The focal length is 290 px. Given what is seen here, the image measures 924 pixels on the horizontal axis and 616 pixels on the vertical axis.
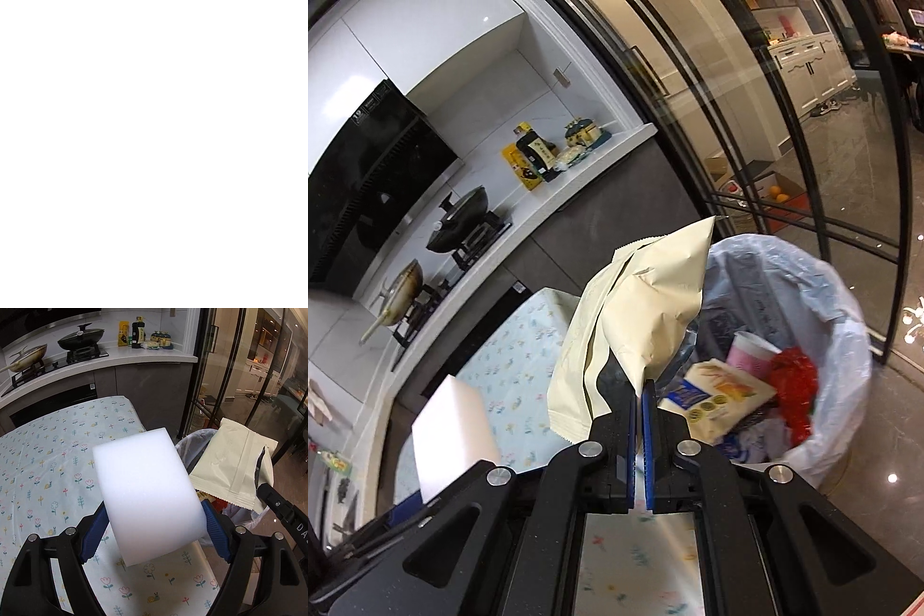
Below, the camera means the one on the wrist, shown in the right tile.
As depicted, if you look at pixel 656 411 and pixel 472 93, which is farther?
pixel 472 93

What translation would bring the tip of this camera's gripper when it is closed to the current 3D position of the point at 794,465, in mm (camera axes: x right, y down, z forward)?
(102, 59, 14)

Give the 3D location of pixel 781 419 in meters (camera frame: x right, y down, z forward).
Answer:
(0.196, 0.132, 0.292)

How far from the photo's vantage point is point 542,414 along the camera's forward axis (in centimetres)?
31.9

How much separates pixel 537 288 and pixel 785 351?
761 mm

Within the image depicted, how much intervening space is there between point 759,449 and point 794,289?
188 millimetres

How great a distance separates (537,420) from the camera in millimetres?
317

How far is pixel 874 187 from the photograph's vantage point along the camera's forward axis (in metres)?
0.376

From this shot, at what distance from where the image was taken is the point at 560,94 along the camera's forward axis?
3.548 ft

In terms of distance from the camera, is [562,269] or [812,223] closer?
[812,223]

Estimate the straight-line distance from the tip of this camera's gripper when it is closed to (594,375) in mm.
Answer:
28

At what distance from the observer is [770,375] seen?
328 mm

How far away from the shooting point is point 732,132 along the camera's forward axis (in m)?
0.626

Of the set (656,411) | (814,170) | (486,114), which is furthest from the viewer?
(486,114)

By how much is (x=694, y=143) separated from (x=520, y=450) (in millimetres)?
988

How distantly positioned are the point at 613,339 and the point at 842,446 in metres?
0.225

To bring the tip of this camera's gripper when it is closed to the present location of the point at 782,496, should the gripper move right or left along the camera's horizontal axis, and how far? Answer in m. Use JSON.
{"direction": "right", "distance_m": 0.028}

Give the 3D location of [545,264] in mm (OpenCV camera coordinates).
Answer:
(-221, -134, 897)

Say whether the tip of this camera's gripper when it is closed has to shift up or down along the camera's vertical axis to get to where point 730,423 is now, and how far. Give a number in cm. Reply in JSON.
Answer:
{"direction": "down", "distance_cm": 7.6}

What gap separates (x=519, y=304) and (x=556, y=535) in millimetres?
919

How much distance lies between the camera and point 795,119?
429mm

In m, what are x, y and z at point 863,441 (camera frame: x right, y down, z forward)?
(0.716, 0.386, 0.558)

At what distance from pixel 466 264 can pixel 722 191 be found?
966 mm

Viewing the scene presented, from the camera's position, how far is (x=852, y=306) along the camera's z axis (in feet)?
0.557

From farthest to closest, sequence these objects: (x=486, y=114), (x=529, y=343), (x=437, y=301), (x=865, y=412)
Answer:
(x=486, y=114) → (x=437, y=301) → (x=865, y=412) → (x=529, y=343)

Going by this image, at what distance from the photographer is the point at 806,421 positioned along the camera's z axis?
0.922 feet
